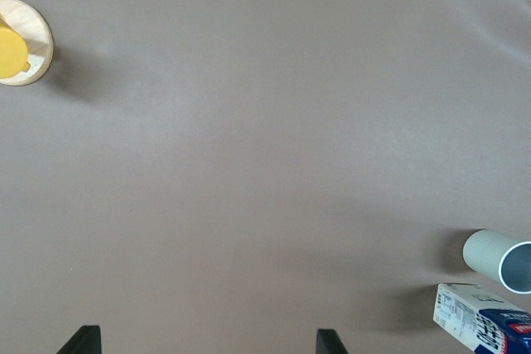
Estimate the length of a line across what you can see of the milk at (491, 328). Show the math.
Physical span: about 9.3 cm
Endpoints: (474, 352), (511, 304)
Span in pixels = sqrt((511 - 474)^2 + (352 - 304)^2) = 61 px
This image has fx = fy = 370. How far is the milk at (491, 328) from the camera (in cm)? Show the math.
Distance = focal length * physical span / span in pixels = 370 * 9.3 / 61 = 56.4 cm
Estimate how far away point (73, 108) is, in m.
0.605
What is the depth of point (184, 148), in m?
0.615
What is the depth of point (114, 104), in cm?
60.4
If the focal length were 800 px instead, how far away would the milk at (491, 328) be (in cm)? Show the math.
Distance = focal length * physical span / span in pixels = 800 * 9.3 / 61 = 122.0 cm
